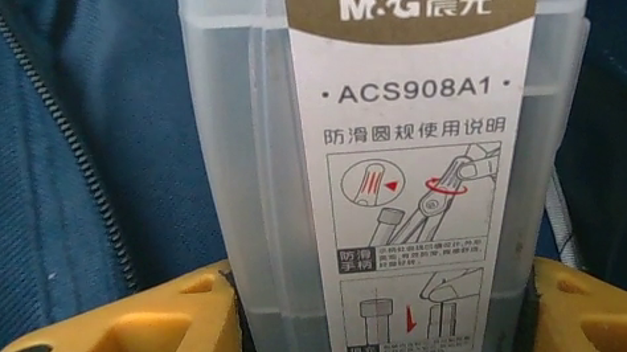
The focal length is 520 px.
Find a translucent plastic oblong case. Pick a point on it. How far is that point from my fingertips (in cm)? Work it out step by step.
Where the fingertips would meet: pixel (394, 298), depth: about 9.4 cm
Translucent plastic oblong case: pixel (386, 50), depth: about 6.0 cm
Ahead = object depth - fingertip depth = 6.0 - 9.4 = -3.4 cm
Right of the fingertips: about -0.1 cm
Down from the fingertips: about -4.2 cm
Straight-line distance = sqrt(ahead^2 + right^2 + down^2) = sqrt((-3.4)^2 + (-0.1)^2 + (-4.2)^2) = 5.4 cm
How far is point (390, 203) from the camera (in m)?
0.069
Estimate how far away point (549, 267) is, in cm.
8.7
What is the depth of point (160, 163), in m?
0.153
